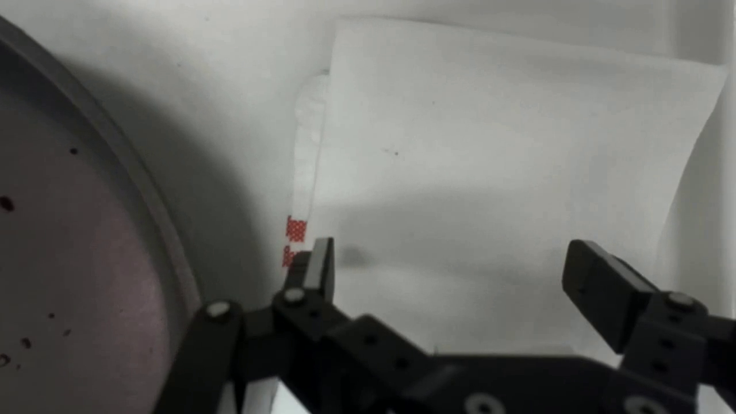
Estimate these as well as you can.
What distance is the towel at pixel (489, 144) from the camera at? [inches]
7.1
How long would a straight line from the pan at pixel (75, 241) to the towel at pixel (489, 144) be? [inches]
7.6
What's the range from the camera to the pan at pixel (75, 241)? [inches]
7.7
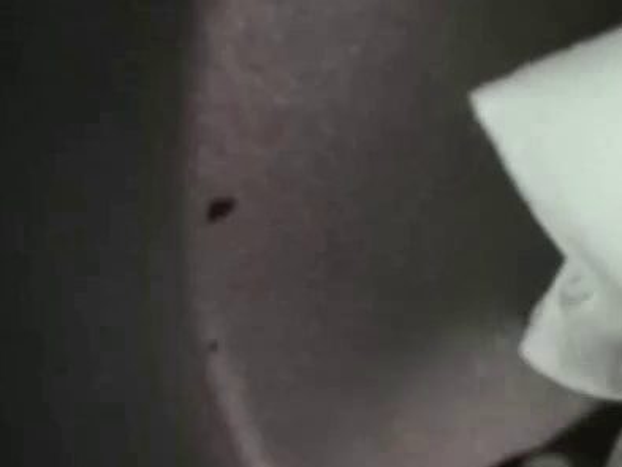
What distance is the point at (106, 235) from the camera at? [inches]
6.9
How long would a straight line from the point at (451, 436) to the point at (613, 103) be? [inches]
2.5
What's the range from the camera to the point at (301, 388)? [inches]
7.4
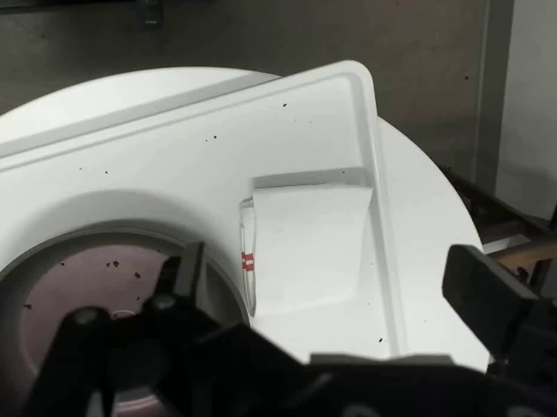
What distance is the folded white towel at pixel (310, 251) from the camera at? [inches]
22.2
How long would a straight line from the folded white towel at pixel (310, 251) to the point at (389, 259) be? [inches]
4.2
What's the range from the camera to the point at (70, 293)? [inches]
19.9
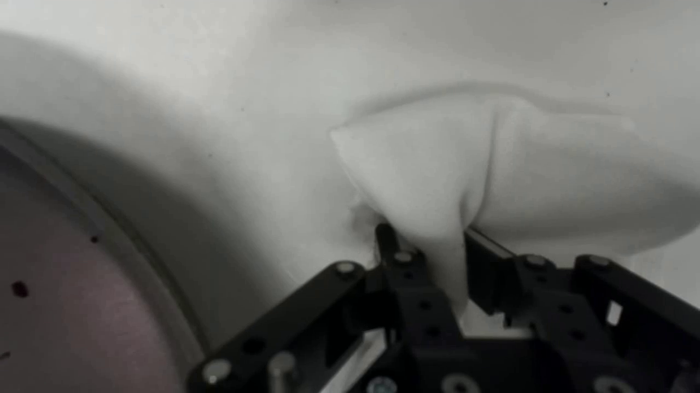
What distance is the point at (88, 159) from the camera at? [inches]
6.9
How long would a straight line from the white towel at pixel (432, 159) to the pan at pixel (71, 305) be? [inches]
6.6
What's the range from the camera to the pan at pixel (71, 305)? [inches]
6.9
